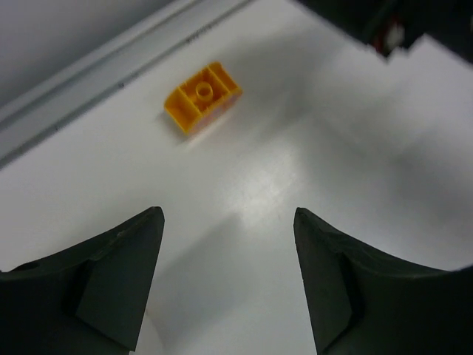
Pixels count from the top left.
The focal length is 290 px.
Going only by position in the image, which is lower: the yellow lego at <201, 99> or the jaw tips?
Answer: The jaw tips are lower in the image.
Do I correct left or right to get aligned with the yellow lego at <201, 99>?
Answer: It's left for the yellow lego at <201, 99>.
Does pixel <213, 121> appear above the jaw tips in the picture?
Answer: Yes.
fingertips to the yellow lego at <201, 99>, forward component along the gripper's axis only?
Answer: 11.7 cm.
